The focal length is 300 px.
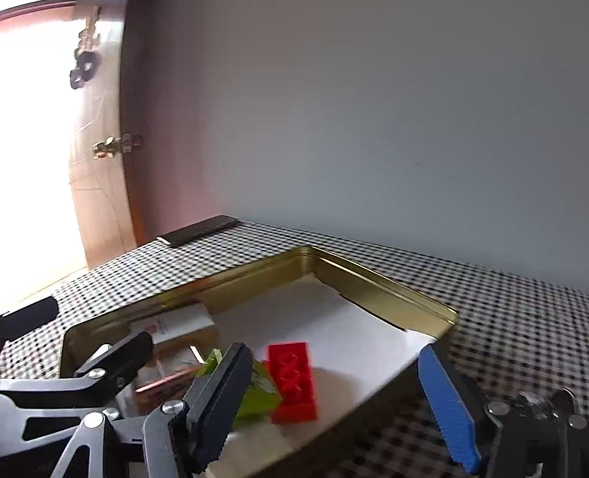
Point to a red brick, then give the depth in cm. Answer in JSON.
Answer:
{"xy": [295, 386], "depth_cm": 17.3}

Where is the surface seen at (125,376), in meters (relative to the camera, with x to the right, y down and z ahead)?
(-0.076, 0.056, 0.103)

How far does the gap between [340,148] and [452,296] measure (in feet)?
0.966

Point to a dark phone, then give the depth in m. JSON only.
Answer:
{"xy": [201, 230], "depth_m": 0.551}

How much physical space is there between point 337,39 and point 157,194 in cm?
69.3

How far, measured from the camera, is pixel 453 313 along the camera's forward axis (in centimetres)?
19.4

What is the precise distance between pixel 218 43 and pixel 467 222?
0.634 meters

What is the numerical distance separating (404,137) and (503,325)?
0.968ft

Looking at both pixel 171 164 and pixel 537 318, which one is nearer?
pixel 537 318

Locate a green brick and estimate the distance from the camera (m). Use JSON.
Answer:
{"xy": [259, 396], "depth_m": 0.146}

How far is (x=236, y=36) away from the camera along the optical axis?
52.5cm

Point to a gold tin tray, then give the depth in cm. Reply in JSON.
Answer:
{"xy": [379, 283], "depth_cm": 26.1}

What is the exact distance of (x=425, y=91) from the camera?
14.11 inches

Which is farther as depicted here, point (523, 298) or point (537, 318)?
point (523, 298)

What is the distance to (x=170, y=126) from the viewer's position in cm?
72.9

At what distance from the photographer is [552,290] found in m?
0.290

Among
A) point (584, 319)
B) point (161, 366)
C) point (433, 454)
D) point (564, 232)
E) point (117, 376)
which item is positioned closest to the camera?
point (117, 376)

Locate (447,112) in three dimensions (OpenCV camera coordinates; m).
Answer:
(0.207, -0.185, 0.350)

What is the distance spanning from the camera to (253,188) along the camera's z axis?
61.2 cm

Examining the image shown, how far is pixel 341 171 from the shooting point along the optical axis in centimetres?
48.3

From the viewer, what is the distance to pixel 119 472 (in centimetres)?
5.3
